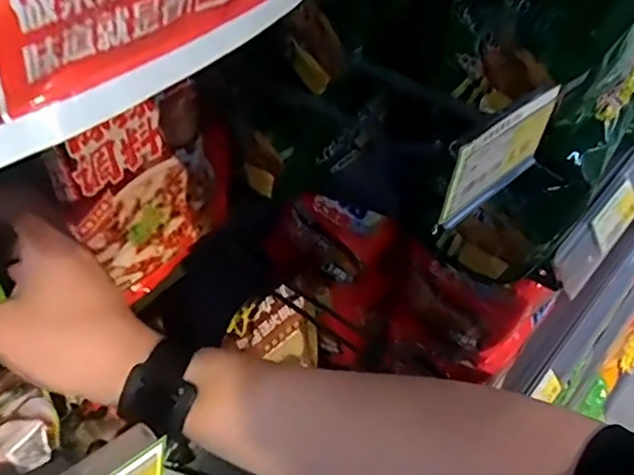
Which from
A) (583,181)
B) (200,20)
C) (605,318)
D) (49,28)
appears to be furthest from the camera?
(605,318)

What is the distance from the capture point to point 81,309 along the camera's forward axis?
1.144 ft

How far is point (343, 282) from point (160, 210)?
0.819 ft

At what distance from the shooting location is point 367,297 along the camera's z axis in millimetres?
723

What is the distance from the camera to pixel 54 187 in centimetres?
47.4

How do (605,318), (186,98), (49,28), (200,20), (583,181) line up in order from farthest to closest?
(605,318) → (186,98) → (583,181) → (200,20) → (49,28)

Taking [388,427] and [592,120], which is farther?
[592,120]

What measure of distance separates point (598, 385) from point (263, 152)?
0.914m

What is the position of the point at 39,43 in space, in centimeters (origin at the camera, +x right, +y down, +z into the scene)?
(-6.2, -4.4, 15.2)

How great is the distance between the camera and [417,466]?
287mm

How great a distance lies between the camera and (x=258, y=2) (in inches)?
8.53

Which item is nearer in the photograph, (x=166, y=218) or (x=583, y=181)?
(x=583, y=181)

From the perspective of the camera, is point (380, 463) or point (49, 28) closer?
point (49, 28)

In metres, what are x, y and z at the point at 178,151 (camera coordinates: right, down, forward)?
(-0.116, -0.072, 0.550)

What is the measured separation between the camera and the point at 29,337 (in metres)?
0.337

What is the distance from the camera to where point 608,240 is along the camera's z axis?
21.42 inches

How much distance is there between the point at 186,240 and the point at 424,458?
0.374 m

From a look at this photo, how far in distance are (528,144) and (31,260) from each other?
0.266 metres

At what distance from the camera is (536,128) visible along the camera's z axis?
0.291 m

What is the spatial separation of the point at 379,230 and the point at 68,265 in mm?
360

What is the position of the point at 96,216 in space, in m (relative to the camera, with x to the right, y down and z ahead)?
(-0.171, -0.015, 0.507)

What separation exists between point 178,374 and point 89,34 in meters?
0.201

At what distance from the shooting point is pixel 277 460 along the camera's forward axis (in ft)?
1.032
